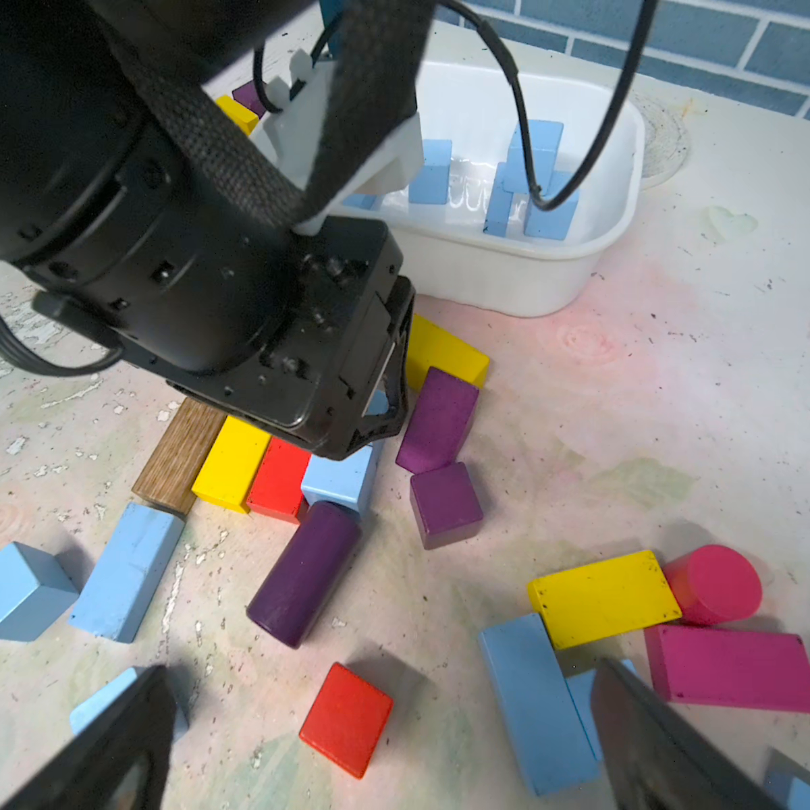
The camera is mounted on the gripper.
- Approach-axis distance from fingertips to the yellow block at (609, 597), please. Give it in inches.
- 3.6 in from the fingertips.
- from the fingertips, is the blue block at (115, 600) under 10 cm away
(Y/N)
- N
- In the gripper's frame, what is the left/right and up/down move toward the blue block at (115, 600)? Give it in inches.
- In the tool frame, pointing the fingers straight at the blue block at (115, 600) calls for a shift of 5.0 in to the left and 3.3 in down.
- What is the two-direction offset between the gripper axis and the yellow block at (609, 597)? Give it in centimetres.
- You'd move 10.8 cm to the right and 7.4 cm down.
